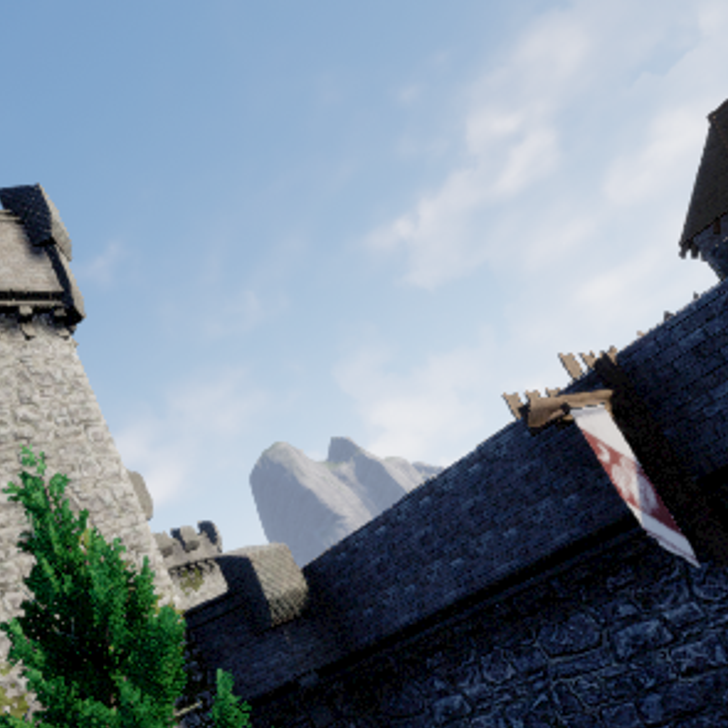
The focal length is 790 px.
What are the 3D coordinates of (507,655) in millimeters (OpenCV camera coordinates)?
(3027, 6369, 16876)

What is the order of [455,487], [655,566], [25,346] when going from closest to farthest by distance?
[655,566]
[455,487]
[25,346]

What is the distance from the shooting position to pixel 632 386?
14.8 meters

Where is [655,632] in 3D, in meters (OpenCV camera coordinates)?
(5.30, 5.09, 14.93)

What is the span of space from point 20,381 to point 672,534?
14998mm

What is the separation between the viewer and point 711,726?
563 inches

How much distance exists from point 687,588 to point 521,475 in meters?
3.52

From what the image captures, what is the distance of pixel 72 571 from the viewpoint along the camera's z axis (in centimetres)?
841

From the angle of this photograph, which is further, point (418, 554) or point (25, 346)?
point (25, 346)

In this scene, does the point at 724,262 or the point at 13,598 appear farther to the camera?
the point at 724,262

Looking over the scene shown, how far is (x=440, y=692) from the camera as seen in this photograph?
18.0 meters

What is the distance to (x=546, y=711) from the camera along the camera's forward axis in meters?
16.3

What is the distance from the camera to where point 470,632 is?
17.1 metres

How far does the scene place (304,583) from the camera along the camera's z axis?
18790 millimetres

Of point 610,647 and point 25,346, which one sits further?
point 25,346

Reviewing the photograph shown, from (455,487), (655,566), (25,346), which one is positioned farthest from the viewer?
(25,346)

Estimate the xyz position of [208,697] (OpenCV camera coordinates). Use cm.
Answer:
(-364, 783, 1719)

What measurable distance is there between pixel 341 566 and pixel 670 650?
756 centimetres

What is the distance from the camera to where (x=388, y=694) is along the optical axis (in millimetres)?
18969

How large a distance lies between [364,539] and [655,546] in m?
6.52

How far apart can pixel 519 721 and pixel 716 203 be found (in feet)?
104

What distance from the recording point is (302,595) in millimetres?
18611

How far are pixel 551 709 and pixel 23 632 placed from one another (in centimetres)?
1189
